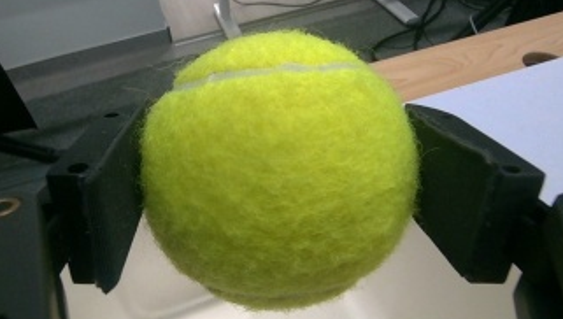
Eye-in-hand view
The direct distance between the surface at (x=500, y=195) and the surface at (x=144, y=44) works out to 182.1 centimeters.
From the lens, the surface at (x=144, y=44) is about 168.9 centimeters away.
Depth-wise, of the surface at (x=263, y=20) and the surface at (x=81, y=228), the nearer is the surface at (x=81, y=228).
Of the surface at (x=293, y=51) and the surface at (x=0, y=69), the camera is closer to the surface at (x=293, y=51).
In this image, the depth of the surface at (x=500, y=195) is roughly 8.1 centimeters.
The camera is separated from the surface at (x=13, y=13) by 138.3 centimeters.
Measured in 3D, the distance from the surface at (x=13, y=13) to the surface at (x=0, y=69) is 56.6 centimeters.
